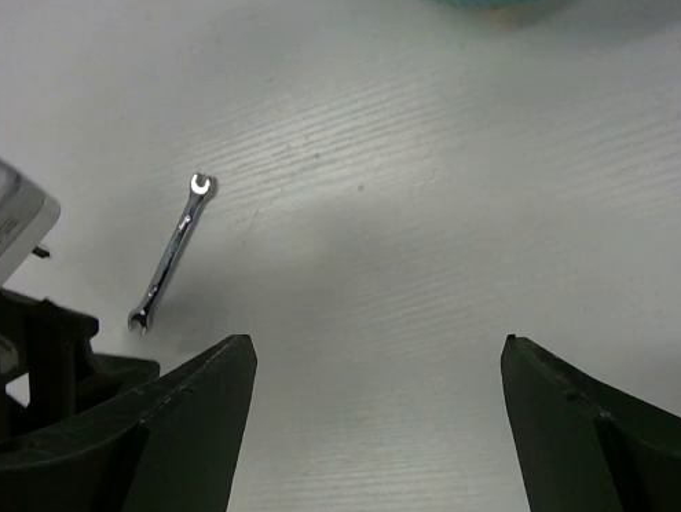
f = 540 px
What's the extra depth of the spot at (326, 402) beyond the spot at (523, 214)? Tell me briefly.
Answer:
The spot at (326, 402) is 1.8 inches farther back.
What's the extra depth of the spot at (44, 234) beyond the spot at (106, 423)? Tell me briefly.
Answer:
The spot at (44, 234) is 3.6 inches farther back.
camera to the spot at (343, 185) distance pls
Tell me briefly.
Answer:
11.0 inches.
